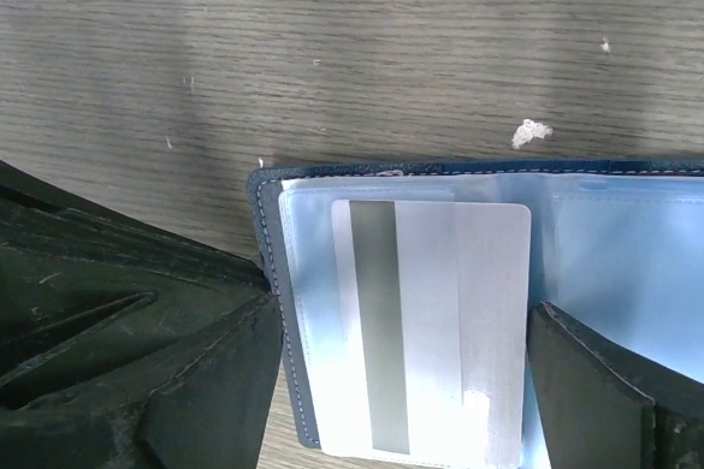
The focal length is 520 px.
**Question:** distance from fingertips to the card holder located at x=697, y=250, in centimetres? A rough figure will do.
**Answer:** About 8 centimetres.

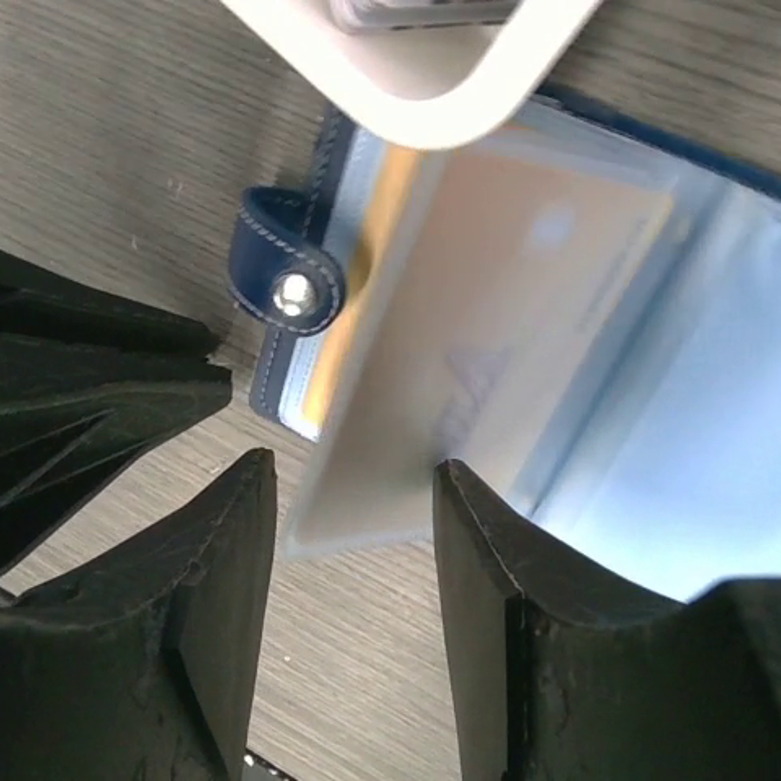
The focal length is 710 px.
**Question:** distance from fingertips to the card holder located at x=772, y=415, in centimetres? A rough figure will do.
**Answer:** About 9 centimetres.

